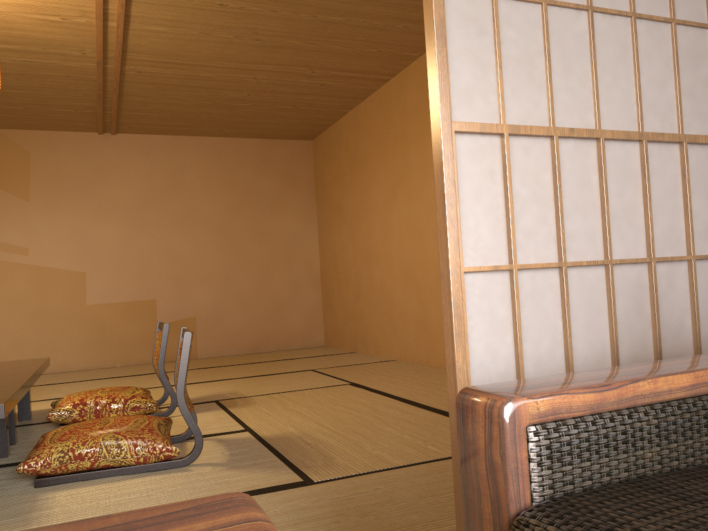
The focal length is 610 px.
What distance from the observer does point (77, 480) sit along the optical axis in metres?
2.36

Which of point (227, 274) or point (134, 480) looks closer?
point (134, 480)

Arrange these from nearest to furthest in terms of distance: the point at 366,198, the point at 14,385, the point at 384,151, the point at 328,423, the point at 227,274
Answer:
1. the point at 14,385
2. the point at 328,423
3. the point at 384,151
4. the point at 366,198
5. the point at 227,274

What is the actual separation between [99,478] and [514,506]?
6.75 ft

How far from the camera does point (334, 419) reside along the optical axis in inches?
127

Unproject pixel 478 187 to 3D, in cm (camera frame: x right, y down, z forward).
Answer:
(59, -43, 290)

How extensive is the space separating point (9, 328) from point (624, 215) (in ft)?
18.9

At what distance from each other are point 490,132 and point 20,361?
3.52 metres

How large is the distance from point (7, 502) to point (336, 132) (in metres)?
5.22

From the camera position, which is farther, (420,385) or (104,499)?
(420,385)

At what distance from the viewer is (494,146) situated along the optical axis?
2.86 metres

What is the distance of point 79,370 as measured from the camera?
20.8ft

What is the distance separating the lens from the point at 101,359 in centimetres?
645

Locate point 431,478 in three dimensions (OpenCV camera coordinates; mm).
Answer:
(271, 700, 2136)

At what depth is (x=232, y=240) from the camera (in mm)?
7023

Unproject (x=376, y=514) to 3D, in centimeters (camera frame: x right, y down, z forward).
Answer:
(7, 71, 183)

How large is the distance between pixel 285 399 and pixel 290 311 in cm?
338

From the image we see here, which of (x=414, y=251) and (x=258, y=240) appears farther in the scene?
(x=258, y=240)

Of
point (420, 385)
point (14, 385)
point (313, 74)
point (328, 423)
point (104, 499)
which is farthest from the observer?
point (313, 74)

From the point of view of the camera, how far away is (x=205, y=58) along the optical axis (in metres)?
4.68

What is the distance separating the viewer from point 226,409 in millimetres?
3673

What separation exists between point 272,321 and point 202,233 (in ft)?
4.21

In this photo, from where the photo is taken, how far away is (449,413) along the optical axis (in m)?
1.26
